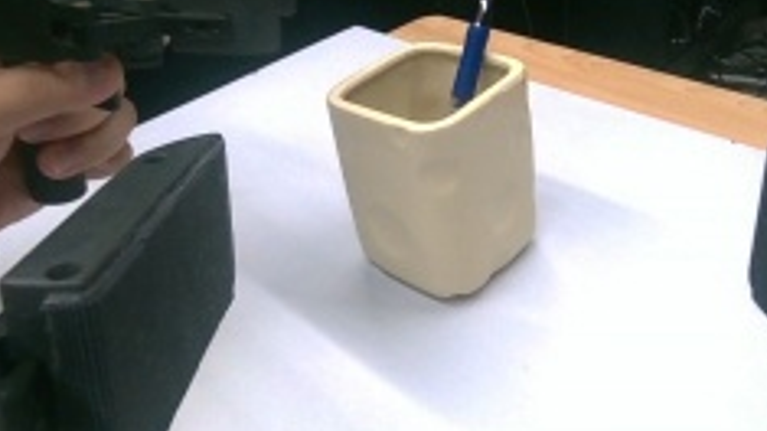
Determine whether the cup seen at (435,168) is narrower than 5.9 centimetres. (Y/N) N
